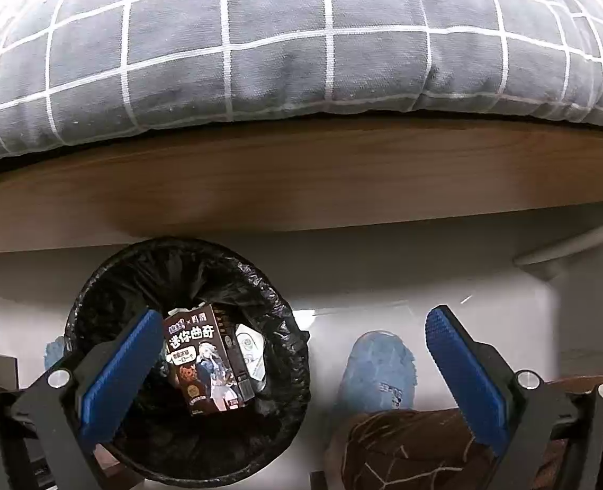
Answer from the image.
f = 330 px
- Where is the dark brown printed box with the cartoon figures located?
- Inside the bin
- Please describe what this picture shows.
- The picture shows a downward view past two blue-padded gripper jaws of a black-lined bin containing discarded packaging, beside a person's leg and fuzzy blue footwear, with a wooden bed edge and checked bedding above.
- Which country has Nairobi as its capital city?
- Kenya
- What's the depth to the grey checked quilt at pixel (289, 35)? Answer in centimetres. Return JSON.
- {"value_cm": 12.2}
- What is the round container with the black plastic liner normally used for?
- It is normally used for collecting rubbish.
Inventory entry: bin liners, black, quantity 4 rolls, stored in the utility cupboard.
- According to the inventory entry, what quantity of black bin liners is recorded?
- The recorded quantity is 4 rolls.
